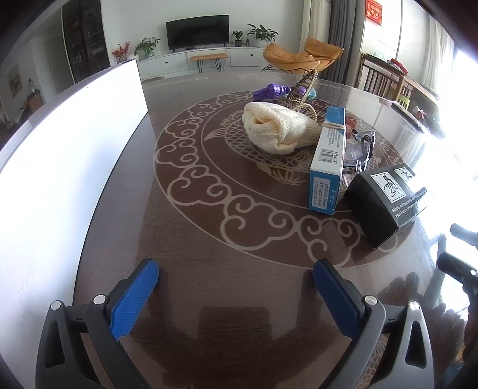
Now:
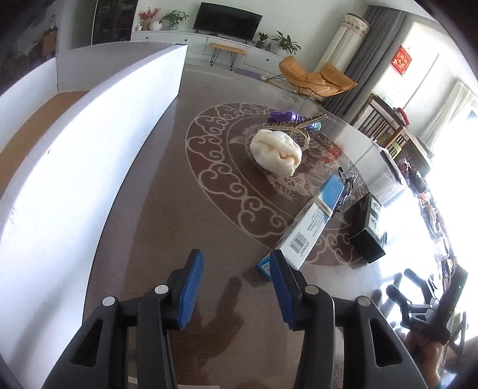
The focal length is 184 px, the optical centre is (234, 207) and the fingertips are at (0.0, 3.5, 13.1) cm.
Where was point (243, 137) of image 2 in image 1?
[222, 128]
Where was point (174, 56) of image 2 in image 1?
[122, 72]
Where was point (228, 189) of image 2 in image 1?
[206, 194]
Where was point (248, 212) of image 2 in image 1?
[236, 217]
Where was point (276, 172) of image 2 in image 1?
[268, 153]
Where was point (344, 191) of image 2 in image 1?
[362, 153]
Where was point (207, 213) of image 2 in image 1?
[179, 233]
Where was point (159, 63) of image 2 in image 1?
[102, 85]
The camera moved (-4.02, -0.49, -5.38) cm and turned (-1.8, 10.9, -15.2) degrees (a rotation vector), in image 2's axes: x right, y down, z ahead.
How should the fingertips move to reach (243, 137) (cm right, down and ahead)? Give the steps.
In image 1: (222, 128)
Lens distortion: small
Without the rotation = (222, 128) rotated by (1.8, -10.9, 15.2) degrees = (209, 114)
Shift in x = 209 - 243 = -34 px
Pixels from centre = 209 - 234 = -25 px
Depth = (focal length · move right - pixels from centre · move ahead) / shift = (184 · (-4.02) - (-25) · (-5.38)) / (-34) = (-739.68 - 134.5) / (-34) = -874.18 / (-34) = 25.7 cm
Right of the camera ≈ 1.4 cm
Down from the camera ≈ -10.3 cm
From the fingertips = (right, down, depth) - fingertips = (1.4, -10.3, 25.7) - (0.0, 3.5, 13.1) = (1.4, -13.8, 12.6) cm
Between the fingers? no
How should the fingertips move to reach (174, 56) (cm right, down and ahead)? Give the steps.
In image 1: (122, 72)
Lens distortion: too large to triangulate
Depth by eye ≈ 17.7 cm
Right of the camera ≈ -8.1 cm
Down from the camera ≈ -20.5 cm
From the fingertips = (right, down, depth) - fingertips = (-8.1, -20.5, 17.7) - (0.0, 3.5, 13.1) = (-8.1, -24.0, 4.6) cm
Between the fingers? no
